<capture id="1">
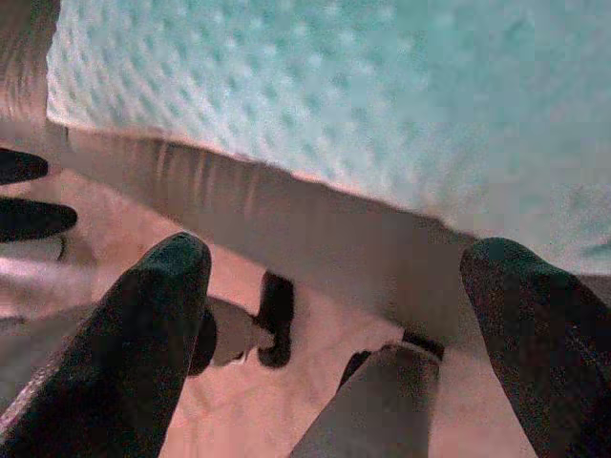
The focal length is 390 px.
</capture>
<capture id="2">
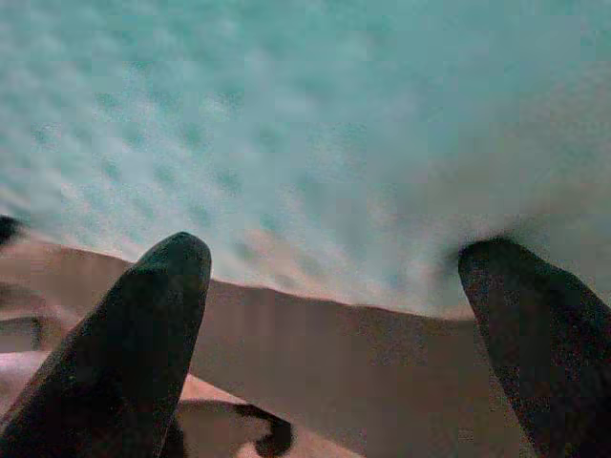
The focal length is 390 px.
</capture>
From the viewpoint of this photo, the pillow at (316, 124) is 4 in away.
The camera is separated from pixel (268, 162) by 4 in.
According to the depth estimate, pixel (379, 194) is 4 in from the camera.
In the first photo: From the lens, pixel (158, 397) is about 3 in away.
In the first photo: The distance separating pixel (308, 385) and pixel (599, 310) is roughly 27 in.
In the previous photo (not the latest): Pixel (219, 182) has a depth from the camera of 11 in.
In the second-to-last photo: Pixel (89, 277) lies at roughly 37 in from the camera.
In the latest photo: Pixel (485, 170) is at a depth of 3 in.
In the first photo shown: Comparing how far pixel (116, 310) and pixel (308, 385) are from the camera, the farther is pixel (308, 385).
